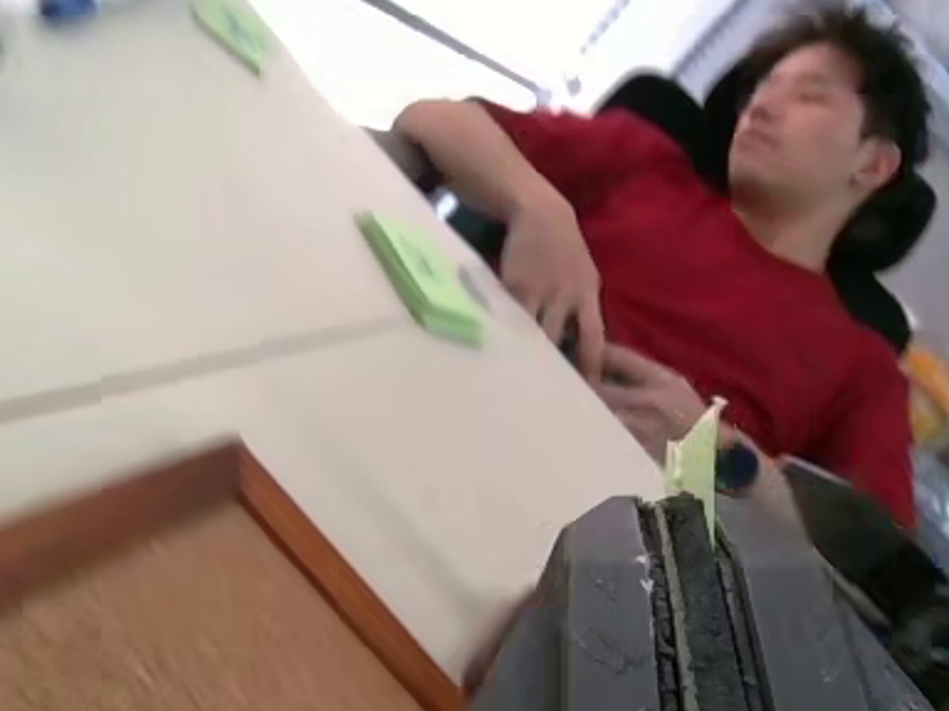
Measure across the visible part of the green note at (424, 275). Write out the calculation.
True size ~ 8.9 cm
Edge pixels: (390, 221), (468, 344)
Size in the image = sqrt((468 - 390)**2 + (344 - 221)**2) = 146 px
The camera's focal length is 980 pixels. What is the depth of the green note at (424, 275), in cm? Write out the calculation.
Depth = focal length * true size / size in the image = 980 * 8.9 / 146 = 59.7 cm
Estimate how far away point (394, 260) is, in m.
0.55
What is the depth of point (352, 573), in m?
0.31
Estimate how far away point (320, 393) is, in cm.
40.1
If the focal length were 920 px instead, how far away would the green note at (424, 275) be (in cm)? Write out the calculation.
Depth = focal length * true size / size in the image = 920 * 8.9 / 146 = 56.1 cm
